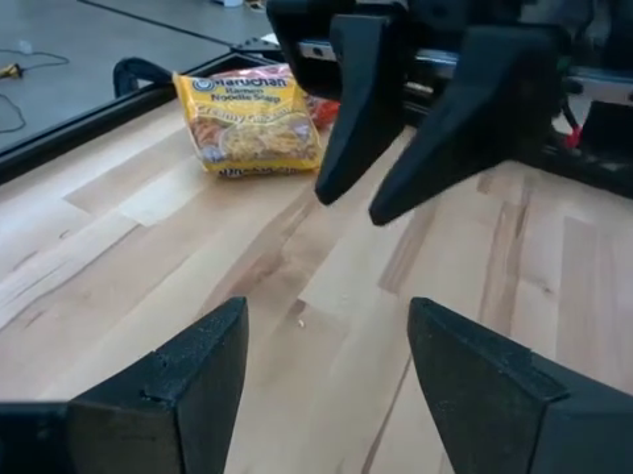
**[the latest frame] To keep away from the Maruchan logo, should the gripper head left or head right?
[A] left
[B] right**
B

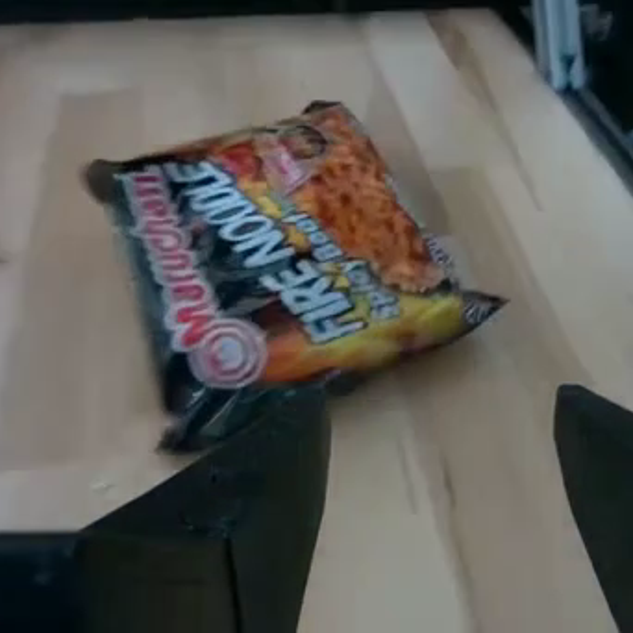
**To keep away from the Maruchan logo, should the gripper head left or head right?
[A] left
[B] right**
B

